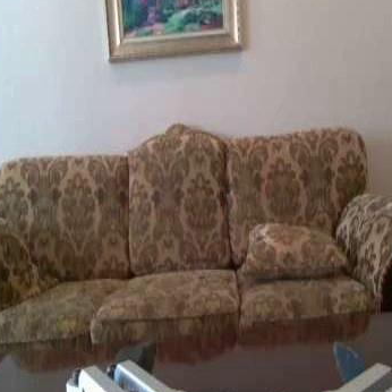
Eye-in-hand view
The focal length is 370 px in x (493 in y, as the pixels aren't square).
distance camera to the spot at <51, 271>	1.97 metres.
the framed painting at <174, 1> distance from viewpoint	2.24 metres.
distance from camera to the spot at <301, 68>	2.19 metres.
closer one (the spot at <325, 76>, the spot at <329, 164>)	The spot at <329, 164>.
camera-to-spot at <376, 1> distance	2.14 metres.
